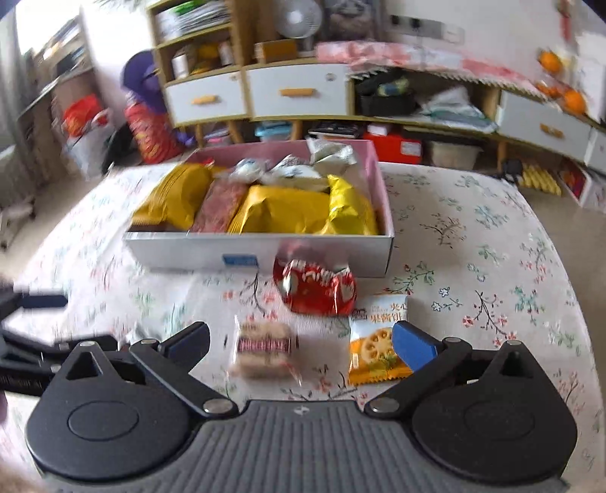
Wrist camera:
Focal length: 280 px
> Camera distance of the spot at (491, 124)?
0.748m
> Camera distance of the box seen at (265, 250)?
0.229m
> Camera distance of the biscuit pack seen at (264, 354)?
0.175m
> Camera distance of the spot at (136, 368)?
0.072m
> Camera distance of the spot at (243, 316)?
0.221m
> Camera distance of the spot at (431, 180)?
0.346m
